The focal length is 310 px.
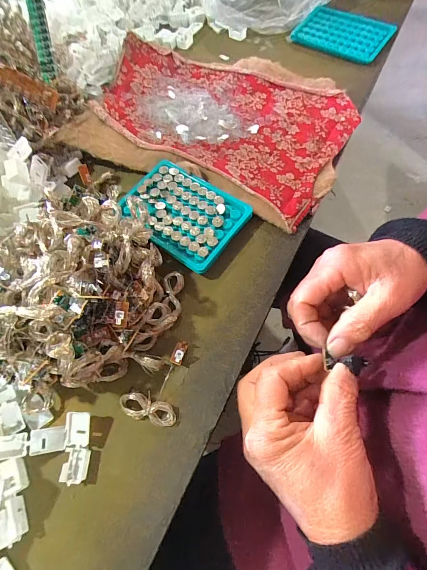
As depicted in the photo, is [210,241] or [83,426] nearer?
[83,426]

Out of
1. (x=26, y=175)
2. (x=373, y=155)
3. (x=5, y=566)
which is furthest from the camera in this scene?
(x=373, y=155)

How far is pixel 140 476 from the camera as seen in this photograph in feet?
0.852

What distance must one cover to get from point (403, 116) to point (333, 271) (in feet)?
4.807

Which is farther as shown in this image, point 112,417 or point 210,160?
point 210,160

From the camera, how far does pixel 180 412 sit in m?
0.276

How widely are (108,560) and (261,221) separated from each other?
32.8cm

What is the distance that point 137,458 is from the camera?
0.265 metres

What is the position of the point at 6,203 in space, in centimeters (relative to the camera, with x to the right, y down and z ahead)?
(-21.1, -8.4, 31.8)

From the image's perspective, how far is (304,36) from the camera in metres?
0.472

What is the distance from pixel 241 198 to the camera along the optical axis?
35.3 centimetres

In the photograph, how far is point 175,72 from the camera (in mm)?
455

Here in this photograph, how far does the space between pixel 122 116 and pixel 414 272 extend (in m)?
0.396

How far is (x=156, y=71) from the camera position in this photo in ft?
1.492

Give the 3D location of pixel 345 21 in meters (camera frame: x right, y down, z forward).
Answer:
(0.201, -0.401, 0.473)

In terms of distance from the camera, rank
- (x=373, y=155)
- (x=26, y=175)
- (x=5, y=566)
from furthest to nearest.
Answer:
(x=373, y=155) → (x=26, y=175) → (x=5, y=566)

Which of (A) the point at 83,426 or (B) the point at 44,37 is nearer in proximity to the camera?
(A) the point at 83,426

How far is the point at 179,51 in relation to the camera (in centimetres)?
48.6

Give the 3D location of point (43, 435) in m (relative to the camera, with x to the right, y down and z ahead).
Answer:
(-0.145, 0.129, 0.266)

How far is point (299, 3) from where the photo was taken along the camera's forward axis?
1.532ft

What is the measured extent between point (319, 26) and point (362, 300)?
46.1 cm

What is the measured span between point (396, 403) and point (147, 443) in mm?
209

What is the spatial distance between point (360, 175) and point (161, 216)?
1.118 m
